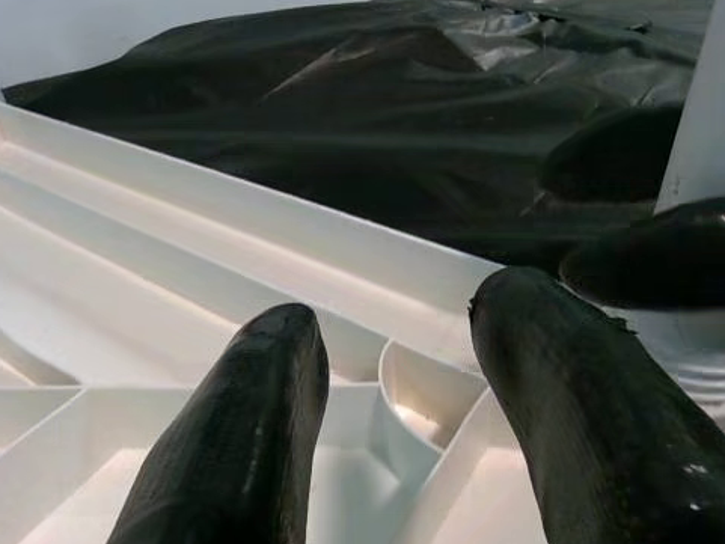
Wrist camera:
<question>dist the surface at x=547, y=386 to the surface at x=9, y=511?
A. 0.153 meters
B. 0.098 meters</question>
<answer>A. 0.153 meters</answer>
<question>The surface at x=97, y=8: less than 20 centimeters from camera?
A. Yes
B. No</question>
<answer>B. No</answer>
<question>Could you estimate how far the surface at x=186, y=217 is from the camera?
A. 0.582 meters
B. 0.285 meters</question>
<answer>B. 0.285 meters</answer>
